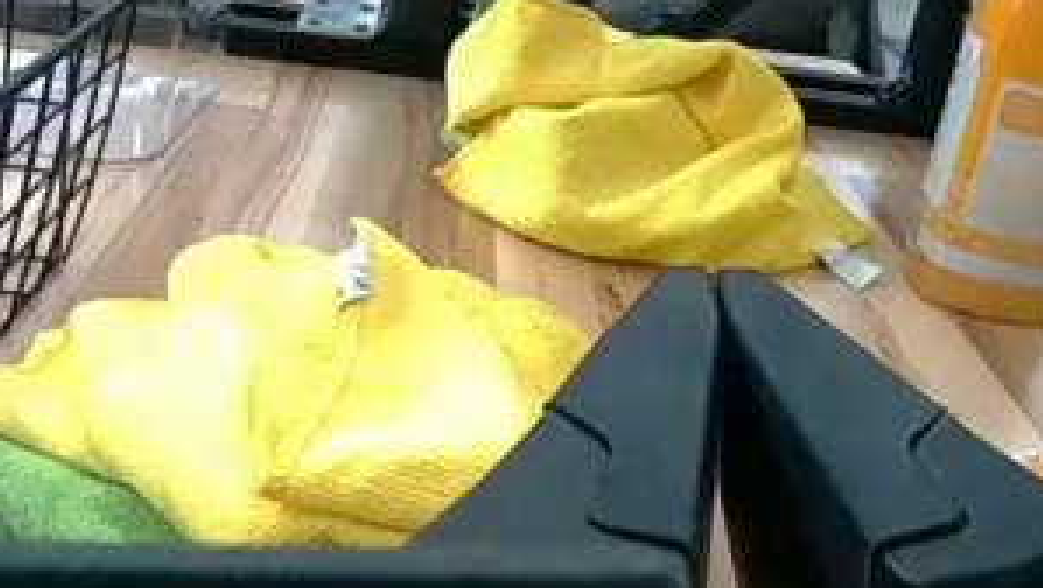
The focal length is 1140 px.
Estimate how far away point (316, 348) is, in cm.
32.6
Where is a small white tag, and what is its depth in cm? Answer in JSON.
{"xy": [834, 253], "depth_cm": 59.4}
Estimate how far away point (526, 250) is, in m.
0.55
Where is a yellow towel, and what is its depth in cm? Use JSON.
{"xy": [631, 134], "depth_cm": 56.1}
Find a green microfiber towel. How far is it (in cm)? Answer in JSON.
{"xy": [40, 502], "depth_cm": 29.2}
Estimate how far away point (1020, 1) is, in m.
0.51
